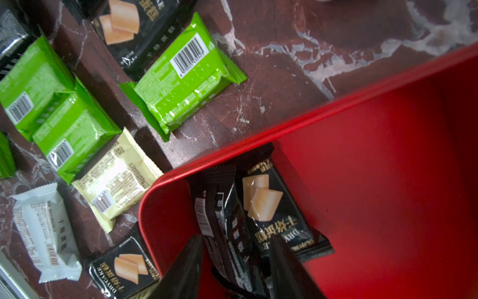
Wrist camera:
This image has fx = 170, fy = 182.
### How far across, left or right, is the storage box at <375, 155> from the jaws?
Taken left-right from the claw, the storage box at <375, 155> is located 3.8 in to the right.

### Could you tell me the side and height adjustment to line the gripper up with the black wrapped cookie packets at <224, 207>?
In the plane perpendicular to the gripper's axis, the tool must move to align with the black wrapped cookie packets at <224, 207> by 0.3 in to the left and 0.4 in up.

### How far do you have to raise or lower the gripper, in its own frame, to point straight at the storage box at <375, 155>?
The up/down move of the end effector in its own frame that lines it up with the storage box at <375, 155> is 1.2 in up.

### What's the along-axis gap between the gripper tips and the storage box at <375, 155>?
Counting only the direction the gripper points, the storage box at <375, 155> is ahead of the jaw tips by 1.5 in.

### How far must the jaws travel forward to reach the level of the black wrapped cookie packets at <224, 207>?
Moving straight along its axis, the tool tip reaches the level of the black wrapped cookie packets at <224, 207> after 0.6 in.

